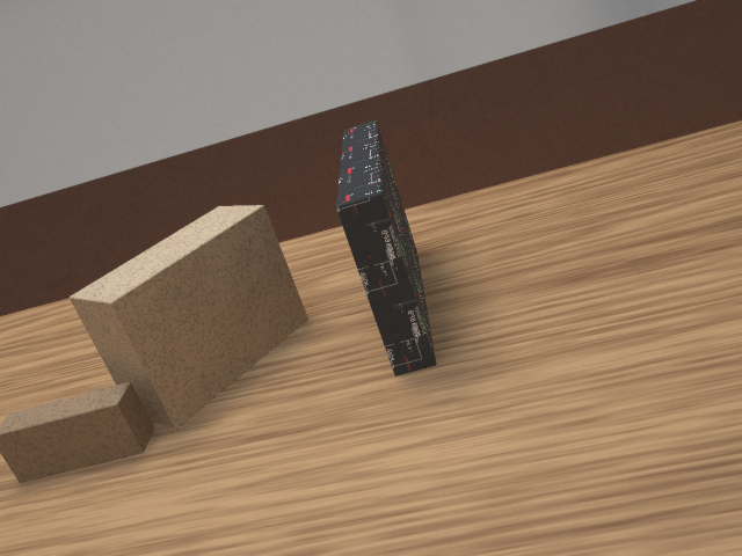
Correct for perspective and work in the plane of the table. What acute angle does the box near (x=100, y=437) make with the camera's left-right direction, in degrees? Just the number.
2
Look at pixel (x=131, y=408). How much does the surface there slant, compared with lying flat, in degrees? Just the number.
90
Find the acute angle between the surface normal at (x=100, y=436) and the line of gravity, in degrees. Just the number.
90
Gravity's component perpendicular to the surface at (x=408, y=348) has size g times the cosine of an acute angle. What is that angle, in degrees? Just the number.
90
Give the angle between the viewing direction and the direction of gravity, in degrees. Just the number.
66
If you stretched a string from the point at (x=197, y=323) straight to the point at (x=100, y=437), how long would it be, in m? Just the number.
0.106
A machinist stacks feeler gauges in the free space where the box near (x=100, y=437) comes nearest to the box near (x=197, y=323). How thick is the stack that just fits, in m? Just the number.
0.005
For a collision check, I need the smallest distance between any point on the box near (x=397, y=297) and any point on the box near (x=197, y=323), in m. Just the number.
0.074
